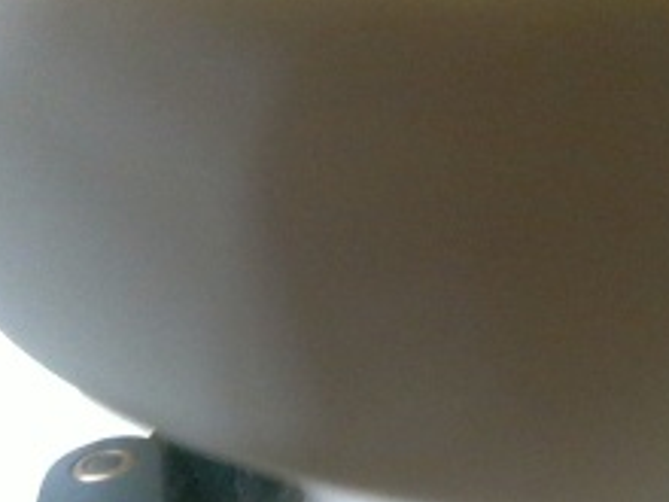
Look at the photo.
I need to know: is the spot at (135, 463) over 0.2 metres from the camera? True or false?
false

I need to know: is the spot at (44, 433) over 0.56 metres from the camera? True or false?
false

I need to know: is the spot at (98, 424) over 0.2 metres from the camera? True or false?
true

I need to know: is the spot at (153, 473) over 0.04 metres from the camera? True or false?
true

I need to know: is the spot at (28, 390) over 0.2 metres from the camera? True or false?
true

